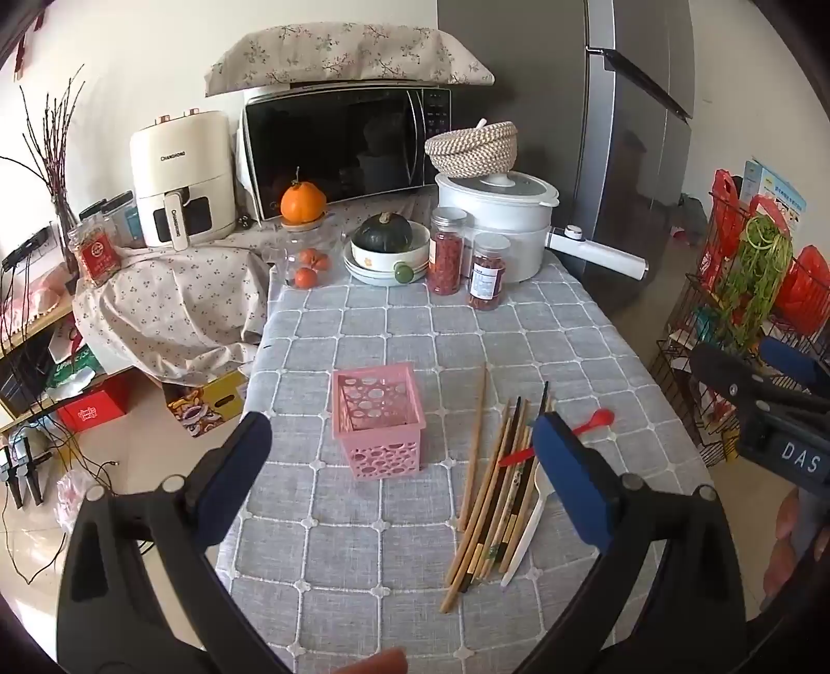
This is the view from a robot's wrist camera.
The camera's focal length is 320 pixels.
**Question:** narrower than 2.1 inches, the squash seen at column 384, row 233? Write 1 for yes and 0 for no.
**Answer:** 0

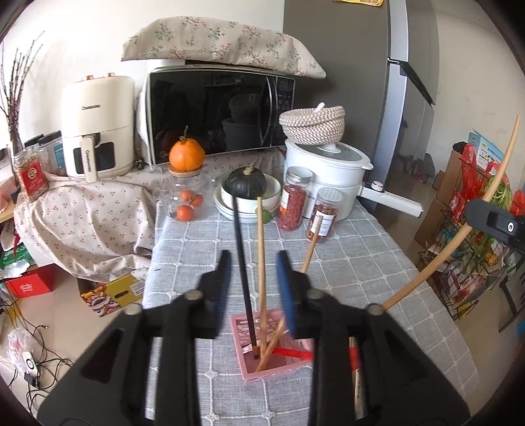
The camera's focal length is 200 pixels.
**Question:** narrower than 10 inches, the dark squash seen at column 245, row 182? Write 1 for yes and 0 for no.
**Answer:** 1

